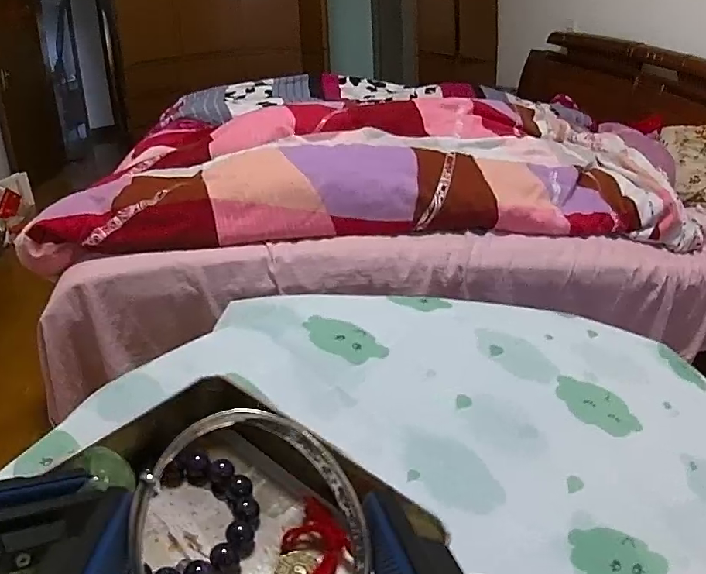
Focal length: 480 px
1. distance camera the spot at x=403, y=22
116.7 inches
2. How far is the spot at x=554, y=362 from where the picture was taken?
12.9 inches
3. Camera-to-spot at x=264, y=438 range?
9.1 inches
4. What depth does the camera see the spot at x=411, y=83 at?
121.2 inches
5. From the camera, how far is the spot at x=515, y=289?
35.1 inches
